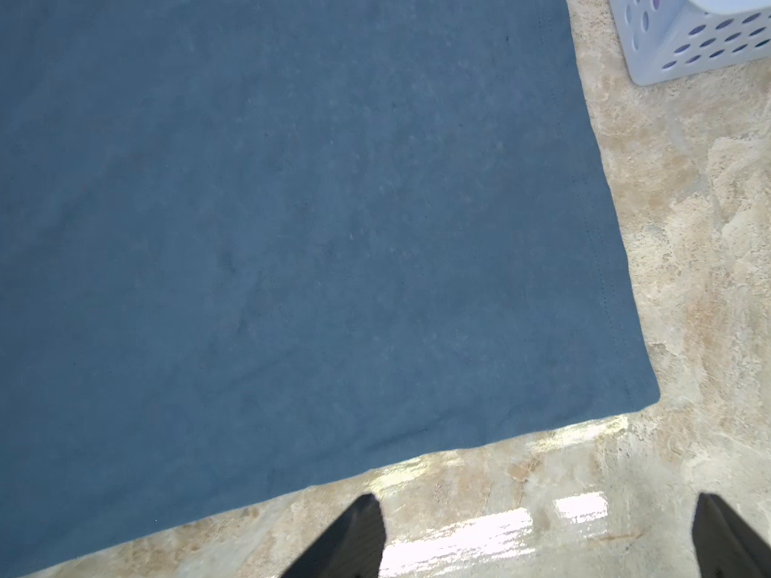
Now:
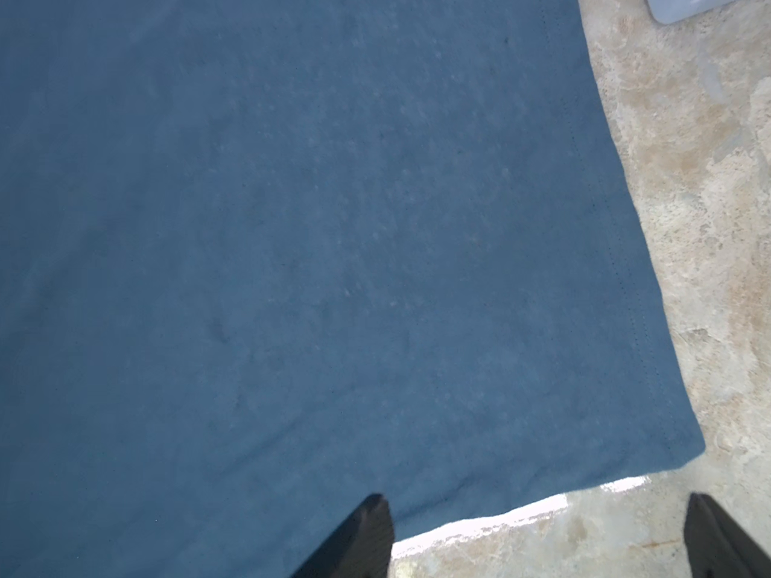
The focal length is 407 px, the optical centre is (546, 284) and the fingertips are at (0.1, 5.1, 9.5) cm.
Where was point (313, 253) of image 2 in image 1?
[323, 199]
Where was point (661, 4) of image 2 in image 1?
[638, 69]
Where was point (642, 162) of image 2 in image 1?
[616, 196]
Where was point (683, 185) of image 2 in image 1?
[650, 219]
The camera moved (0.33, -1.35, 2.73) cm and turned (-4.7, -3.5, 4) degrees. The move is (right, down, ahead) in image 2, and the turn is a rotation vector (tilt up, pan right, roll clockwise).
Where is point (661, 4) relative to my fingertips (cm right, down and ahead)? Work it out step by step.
Match in image 1: (638, 69)
Lens distortion: small
Without the rotation = (638, 69) rotated by (4.7, 3.5, -4) degrees = (652, 13)
Parallax in x = 652 - 661 = -9 px, too small to triangulate
Depth by eye: about 19.4 cm
Right of the camera: about 5.5 cm
Down from the camera: about -12.5 cm
Offset = (right, down, depth) - fingertips = (5.5, -12.5, 19.4) - (0.1, 5.1, 9.5) = (5.4, -17.6, 9.9) cm
Is that point where the fingertips would close? no
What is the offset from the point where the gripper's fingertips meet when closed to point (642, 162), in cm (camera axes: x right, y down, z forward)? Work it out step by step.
Match in image 1: (616, 196)
Lens distortion: small
Without the rotation = (616, 196) rotated by (4.7, 3.5, -4) degrees = (636, 153)
Parallax in y = 153 - 162 = -9 px, too small to triangulate
Depth by eye: about 21.0 cm
Right of the camera: about 4.9 cm
Down from the camera: about -5.9 cm
Offset = (right, down, depth) - fingertips = (4.9, -5.9, 21.0) - (0.1, 5.1, 9.5) = (4.8, -11.0, 11.5) cm
Is that point where the fingertips would close? no
